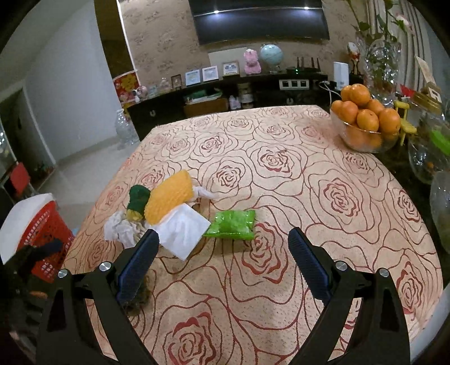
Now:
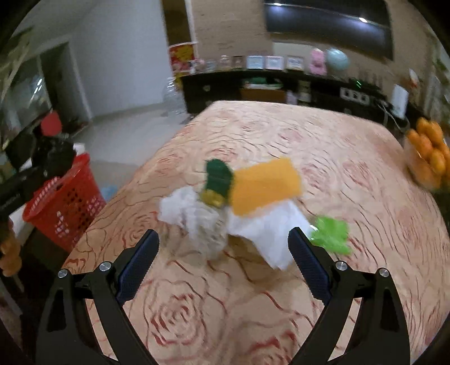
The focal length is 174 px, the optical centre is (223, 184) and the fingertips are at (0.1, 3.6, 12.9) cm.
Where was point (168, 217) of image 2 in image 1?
[108, 236]
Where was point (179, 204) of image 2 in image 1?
[112, 224]
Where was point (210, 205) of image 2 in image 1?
[132, 221]
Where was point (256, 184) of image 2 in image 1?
[161, 197]
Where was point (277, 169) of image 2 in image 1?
[176, 181]
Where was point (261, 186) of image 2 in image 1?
[163, 198]
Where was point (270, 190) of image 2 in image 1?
[170, 200]
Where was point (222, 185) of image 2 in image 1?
[138, 204]
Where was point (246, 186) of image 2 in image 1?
[154, 201]
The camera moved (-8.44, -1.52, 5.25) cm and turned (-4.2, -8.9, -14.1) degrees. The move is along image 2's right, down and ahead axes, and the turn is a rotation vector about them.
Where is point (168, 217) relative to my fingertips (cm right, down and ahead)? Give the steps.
Match in image 1: (108, 236)
Lens distortion: too large to triangulate
Depth by eye: about 17.9 cm
Right of the camera: about -5.9 cm
Down from the camera: about 3.6 cm
Offset = (right, down, depth) - fingertips = (-5.9, 3.6, 17.9) - (0.1, 3.6, 12.9) = (-6.0, 0.0, 5.0) cm
If I closed now, would that point be between the fingertips? no
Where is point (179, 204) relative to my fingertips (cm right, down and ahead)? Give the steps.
Match in image 1: (112, 224)
Lens distortion: too large to triangulate
Depth by eye: about 17.7 cm
Right of the camera = (x - centre x) * depth / focal length = (179 - 223) * 17.7 / 174 = -4.5 cm
Down from the camera = (y - centre y) * depth / focal length = (204 - 184) * 17.7 / 174 = 2.0 cm
Offset = (right, down, depth) - fingertips = (-4.5, 2.0, 17.7) - (0.1, 3.6, 12.9) = (-4.6, -1.6, 4.8) cm
If I closed now, would that point be between the fingertips? no
